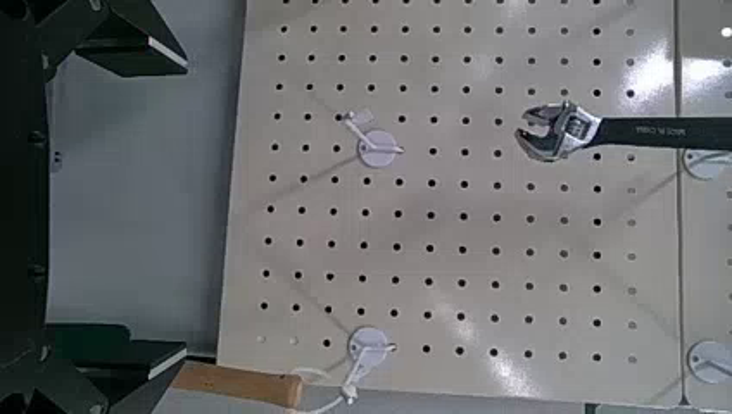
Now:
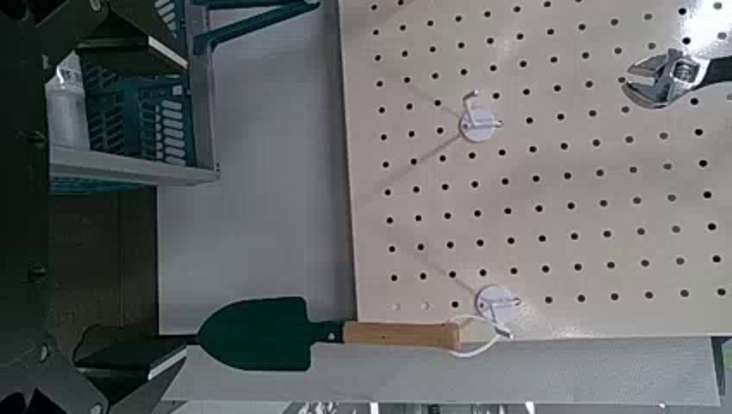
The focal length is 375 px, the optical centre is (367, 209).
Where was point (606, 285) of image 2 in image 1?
[487, 339]
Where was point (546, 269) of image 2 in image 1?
[428, 316]
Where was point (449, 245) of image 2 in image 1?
[329, 277]
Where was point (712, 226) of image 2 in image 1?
[597, 289]
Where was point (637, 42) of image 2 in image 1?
[551, 86]
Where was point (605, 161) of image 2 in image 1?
[503, 206]
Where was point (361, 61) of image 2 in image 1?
[263, 58]
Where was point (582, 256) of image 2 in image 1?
[467, 305]
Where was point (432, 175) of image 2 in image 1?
[321, 196]
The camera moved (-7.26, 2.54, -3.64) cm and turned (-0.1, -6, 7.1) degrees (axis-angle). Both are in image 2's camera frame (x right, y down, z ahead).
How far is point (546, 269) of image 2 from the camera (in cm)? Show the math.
Match in image 1: (428, 316)
Lens distortion: small
With the camera's turn undone = (428, 316) rotated by (0.1, 6, -7.1) degrees = (482, 307)
Parallax in x = 482 - 546 = -64 px
Pixels from centre = 482 - 367 = 115 px
Depth = (focal length * move right - pixels from centre * move ahead) / parallax = (375 * (-7.26) - 115 * (-3.64)) / (-64) = (-2722.5 - (-418.6)) / (-64) = -2303.9 / (-64) = 36.0 cm
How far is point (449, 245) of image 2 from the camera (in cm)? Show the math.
Match in image 1: (329, 277)
Lens distortion: small
With the camera's turn undone = (329, 277) rotated by (0.1, 6, -7.1) degrees = (377, 278)
Parallax in x = 377 - 449 = -72 px
Pixels from centre = 377 - 367 = 10 px
Depth = (focal length * move right - pixels from centre * move ahead) / parallax = (375 * (-7.26) - 10 * (-3.64)) / (-72) = (-2722.5 - (-36.4)) / (-72) = -2686.1 / (-72) = 37.3 cm
